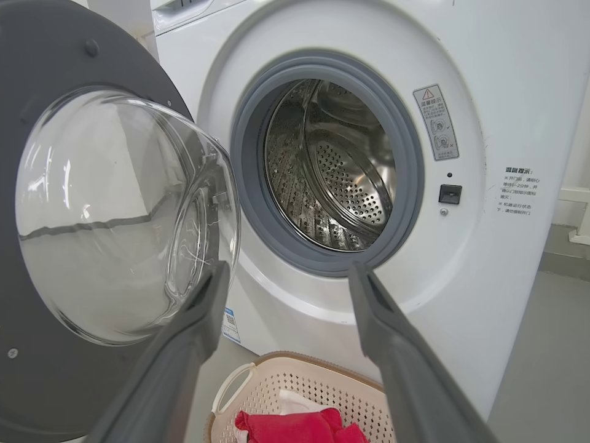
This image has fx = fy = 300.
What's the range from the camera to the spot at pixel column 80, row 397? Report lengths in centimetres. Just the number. 24.6
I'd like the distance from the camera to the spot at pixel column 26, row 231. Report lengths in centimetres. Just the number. 21.0
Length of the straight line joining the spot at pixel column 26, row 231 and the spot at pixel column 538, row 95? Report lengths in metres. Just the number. 0.435
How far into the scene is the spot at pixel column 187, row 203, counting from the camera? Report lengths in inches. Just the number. 12.9
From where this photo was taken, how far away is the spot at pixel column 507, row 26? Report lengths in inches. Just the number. 10.3
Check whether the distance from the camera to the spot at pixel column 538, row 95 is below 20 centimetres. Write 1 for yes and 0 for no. 0
